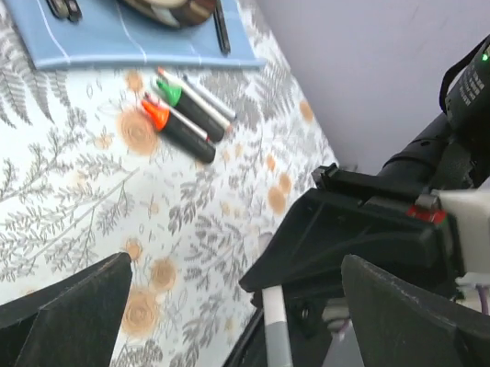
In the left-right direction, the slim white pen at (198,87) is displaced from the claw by 0.050 metres to the left.
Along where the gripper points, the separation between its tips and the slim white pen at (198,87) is 0.318 metres.
